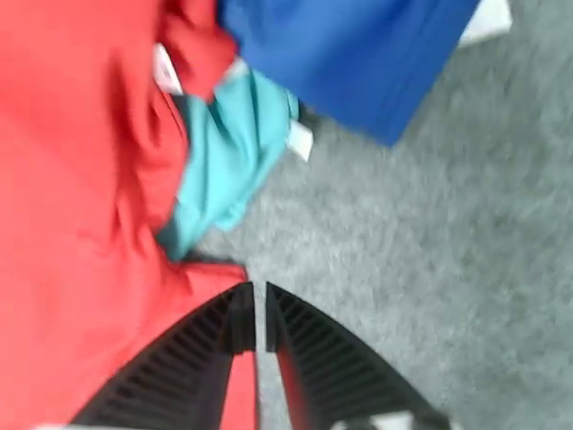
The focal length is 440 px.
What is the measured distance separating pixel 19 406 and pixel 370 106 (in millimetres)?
234

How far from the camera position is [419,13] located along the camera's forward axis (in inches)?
7.41

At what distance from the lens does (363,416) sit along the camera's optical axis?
0.08 m

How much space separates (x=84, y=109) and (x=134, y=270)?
7.7 cm

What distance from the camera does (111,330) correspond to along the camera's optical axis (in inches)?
8.52

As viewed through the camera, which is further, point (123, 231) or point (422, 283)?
point (422, 283)

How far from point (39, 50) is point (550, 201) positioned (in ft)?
0.75

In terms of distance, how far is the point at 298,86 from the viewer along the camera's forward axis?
17.9 centimetres

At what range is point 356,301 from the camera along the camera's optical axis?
0.23 meters

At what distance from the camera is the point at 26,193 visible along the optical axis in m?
0.19

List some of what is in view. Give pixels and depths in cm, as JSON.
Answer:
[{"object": "teal shirt", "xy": [231, 150], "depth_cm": 19.5}, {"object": "red shirt", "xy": [54, 199], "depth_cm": 19.0}]

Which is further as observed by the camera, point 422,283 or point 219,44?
point 422,283

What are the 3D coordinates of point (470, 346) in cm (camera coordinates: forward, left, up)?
(24.0, -9.9, -7.1)

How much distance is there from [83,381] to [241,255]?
10.6cm

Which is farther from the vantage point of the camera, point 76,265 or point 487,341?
point 487,341

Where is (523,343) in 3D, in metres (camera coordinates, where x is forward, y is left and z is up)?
(0.242, -0.128, -0.069)

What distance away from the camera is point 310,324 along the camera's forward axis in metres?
0.11

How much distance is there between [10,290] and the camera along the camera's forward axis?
211 millimetres
